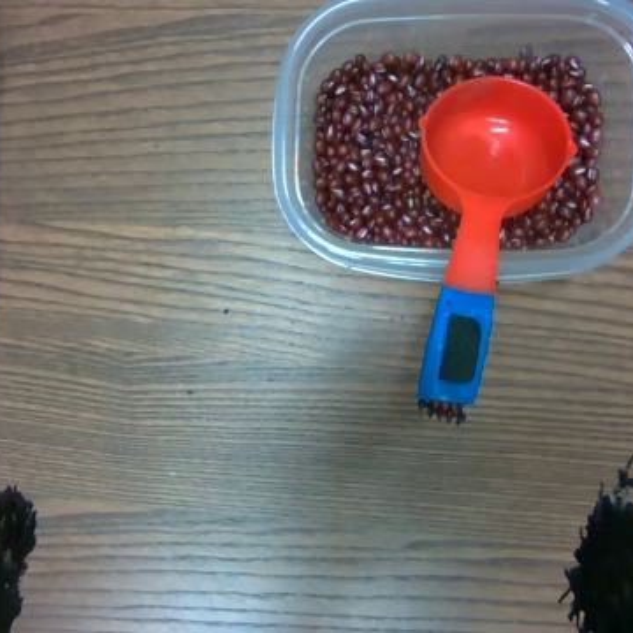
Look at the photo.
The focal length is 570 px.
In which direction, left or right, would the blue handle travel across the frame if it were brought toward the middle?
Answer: left
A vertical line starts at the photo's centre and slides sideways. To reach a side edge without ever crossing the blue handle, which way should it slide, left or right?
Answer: left
